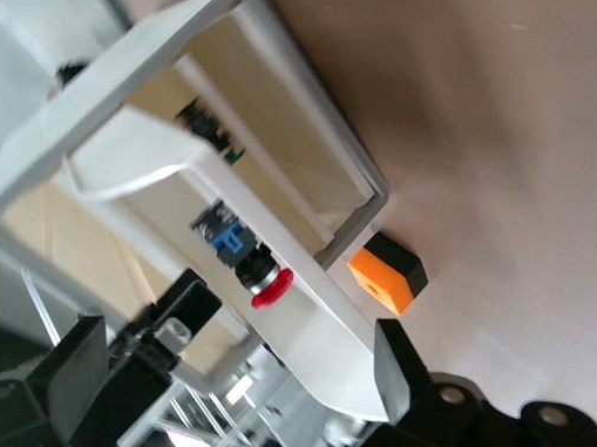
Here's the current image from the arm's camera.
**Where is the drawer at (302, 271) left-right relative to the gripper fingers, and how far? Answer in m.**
0.029m right, approximately.

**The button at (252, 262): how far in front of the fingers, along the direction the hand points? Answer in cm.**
Roughly 15.7cm ahead of the tips.

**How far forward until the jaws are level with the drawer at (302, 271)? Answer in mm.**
Still 97mm.

